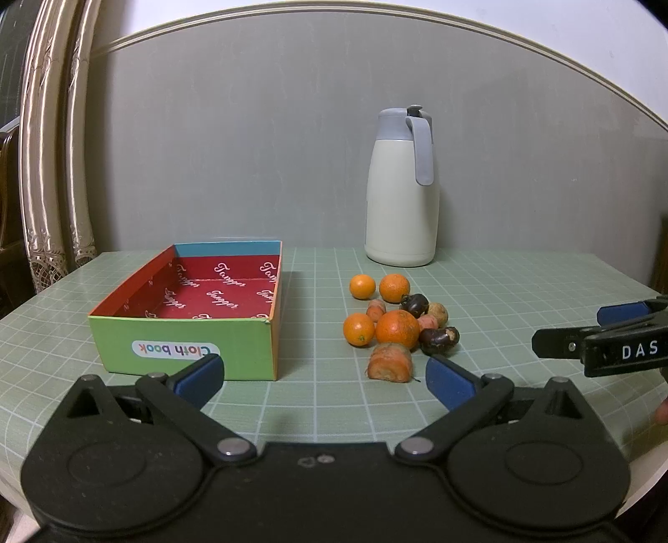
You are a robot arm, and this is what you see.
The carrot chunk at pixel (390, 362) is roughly 4 cm across.
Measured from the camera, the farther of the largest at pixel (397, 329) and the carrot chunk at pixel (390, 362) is the largest.
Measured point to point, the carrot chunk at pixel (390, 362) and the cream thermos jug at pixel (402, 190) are 32 cm apart.
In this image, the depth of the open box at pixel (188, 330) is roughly 21 cm.
